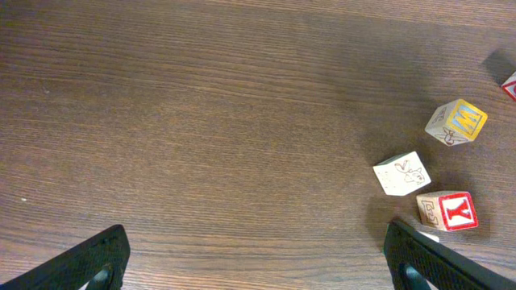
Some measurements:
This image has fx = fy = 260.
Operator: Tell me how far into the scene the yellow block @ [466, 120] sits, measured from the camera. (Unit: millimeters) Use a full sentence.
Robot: The yellow block @ [466, 120] appears at a camera distance of 239 mm.
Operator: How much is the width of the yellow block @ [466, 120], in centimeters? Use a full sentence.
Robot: A grasp on the yellow block @ [466, 120] requires a jaw opening of about 2.9 cm.
